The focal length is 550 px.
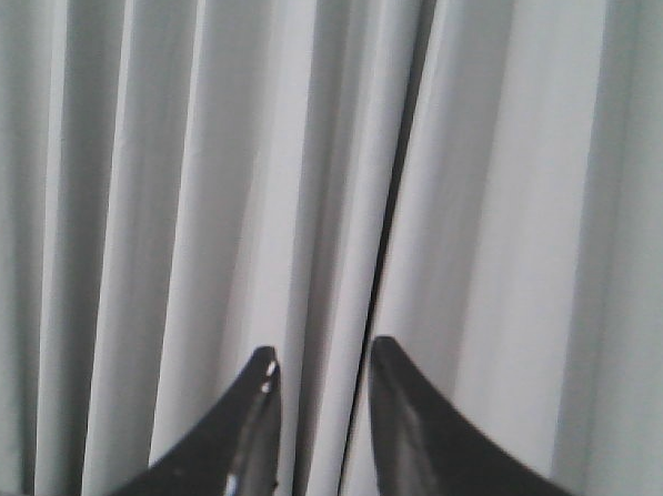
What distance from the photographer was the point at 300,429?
0.705 meters

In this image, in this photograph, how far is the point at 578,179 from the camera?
0.607 metres

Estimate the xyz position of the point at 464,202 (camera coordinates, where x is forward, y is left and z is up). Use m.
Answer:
(0.655, -0.159, 0.054)

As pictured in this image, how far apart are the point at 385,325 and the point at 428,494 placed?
1.904ft

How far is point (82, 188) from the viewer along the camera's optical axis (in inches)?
28.07

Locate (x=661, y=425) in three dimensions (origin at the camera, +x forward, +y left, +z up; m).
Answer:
(0.645, -0.377, -0.203)

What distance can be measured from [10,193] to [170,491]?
768mm

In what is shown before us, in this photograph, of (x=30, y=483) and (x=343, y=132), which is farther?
(x=30, y=483)

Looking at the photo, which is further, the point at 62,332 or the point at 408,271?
the point at 62,332

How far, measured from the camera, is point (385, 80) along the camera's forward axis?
62.7cm

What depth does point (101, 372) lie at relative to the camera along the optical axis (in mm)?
707

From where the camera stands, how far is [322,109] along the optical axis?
65.1 cm

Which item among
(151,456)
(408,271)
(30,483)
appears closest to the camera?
(408,271)

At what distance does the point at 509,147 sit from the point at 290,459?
467mm

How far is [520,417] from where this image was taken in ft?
2.146

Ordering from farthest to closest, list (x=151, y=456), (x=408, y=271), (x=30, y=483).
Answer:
1. (x=30, y=483)
2. (x=151, y=456)
3. (x=408, y=271)

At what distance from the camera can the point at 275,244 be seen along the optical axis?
66.1 cm

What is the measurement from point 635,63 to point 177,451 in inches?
27.75

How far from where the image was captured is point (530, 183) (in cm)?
63.6

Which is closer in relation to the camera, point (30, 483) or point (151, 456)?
point (151, 456)

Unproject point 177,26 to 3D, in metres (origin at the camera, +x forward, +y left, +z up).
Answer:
(0.682, 0.195, 0.280)

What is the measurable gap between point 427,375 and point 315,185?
0.267 metres

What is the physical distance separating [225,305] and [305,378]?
0.140 metres
